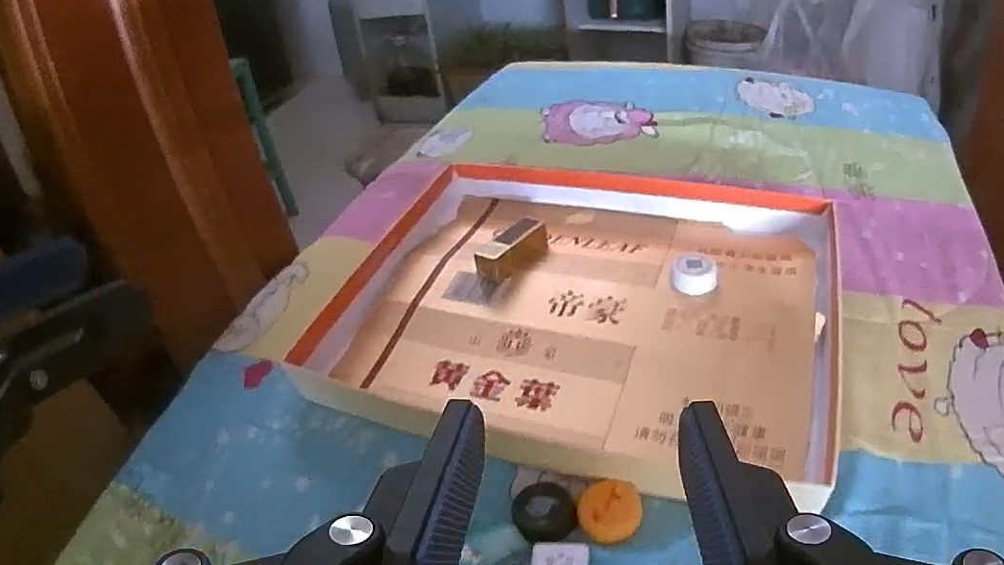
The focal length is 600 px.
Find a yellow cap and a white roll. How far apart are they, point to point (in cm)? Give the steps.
Yellow cap: pixel (609, 512), depth ≈ 25.2 cm
White roll: pixel (695, 274), depth ≈ 36.3 cm
Offset across the image ≈ 12.0 cm
Depth offset = 36.3 − 25.2 = 11.1 cm
Total distance = √(offset across the image² + depth offset²) = √(12.0² + 11.1²) = 16.3 cm
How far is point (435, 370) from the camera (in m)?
0.339
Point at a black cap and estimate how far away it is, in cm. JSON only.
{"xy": [540, 512], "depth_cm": 25.4}
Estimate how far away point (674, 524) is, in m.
0.253
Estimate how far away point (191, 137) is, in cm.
33.0
